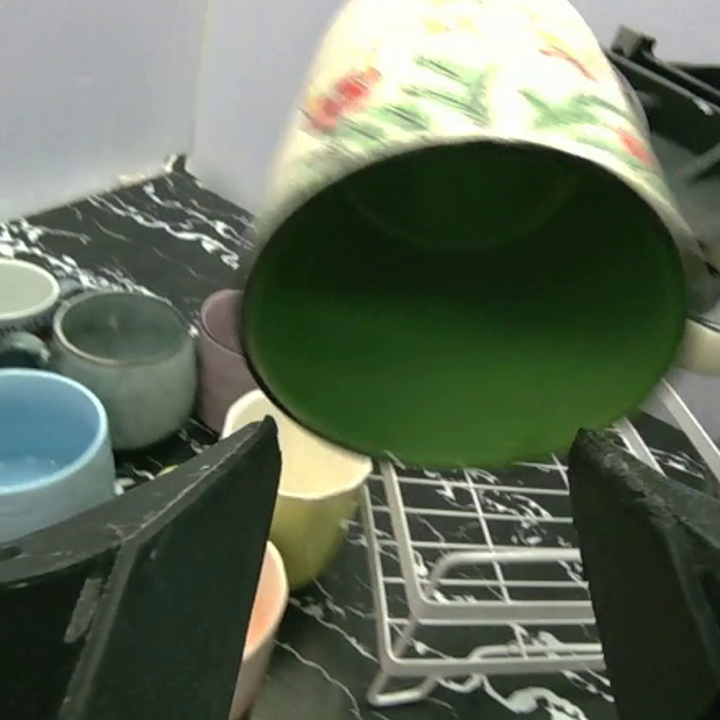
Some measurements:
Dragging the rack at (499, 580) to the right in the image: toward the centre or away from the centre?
away from the centre
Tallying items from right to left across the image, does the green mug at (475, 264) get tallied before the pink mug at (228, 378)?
yes
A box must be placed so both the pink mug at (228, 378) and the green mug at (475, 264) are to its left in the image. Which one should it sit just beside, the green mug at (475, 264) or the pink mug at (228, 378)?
the green mug
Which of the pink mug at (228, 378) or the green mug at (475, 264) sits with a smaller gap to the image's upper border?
the green mug
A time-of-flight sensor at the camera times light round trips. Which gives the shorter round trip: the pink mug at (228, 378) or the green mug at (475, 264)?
the green mug
